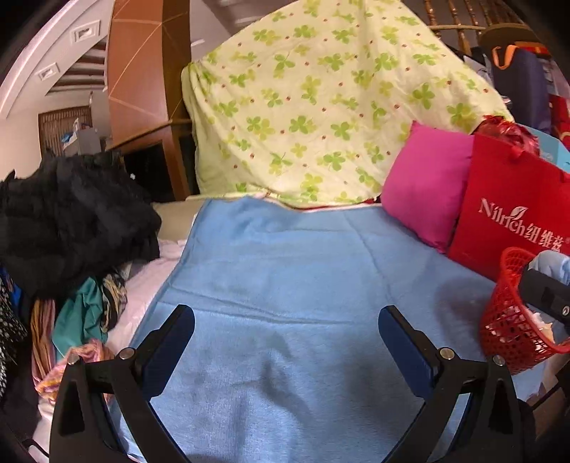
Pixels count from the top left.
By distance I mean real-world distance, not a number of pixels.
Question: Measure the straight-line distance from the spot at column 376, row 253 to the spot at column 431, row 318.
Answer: 23 centimeters

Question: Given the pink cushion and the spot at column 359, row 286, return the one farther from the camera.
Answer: The pink cushion

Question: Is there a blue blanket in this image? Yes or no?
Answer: Yes

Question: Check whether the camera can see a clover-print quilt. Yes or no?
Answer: Yes

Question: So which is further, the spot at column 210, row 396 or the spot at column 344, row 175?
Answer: The spot at column 344, row 175

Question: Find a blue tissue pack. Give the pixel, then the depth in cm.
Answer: I can't see the blue tissue pack here.

